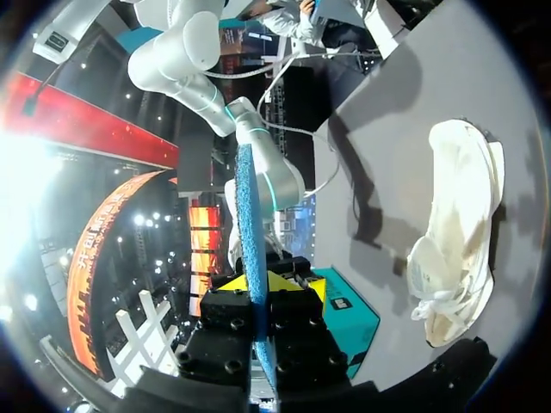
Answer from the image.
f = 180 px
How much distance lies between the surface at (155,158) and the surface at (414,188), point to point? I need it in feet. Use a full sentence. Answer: The distance of the surface at (155,158) from the surface at (414,188) is about 18.4 ft.
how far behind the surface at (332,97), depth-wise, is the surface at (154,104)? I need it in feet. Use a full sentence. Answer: Measured from the camera, the surface at (154,104) sits behind the surface at (332,97) by 7.5 ft.
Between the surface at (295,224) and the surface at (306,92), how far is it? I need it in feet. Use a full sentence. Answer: The distance of the surface at (306,92) from the surface at (295,224) is about 10.5 ft.
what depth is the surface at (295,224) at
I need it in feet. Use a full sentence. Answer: From the viewpoint of this photo, the surface at (295,224) is 15.1 ft away.
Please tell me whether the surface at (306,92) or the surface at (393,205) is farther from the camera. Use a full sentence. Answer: Looking at the surface at (306,92) and the surface at (393,205), the one further back is the surface at (306,92).
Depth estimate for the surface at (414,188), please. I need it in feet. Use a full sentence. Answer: The surface at (414,188) is at a depth of 0.8 ft.
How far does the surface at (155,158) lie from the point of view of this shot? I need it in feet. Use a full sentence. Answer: Measured from the camera, the surface at (155,158) is 14.4 ft away.
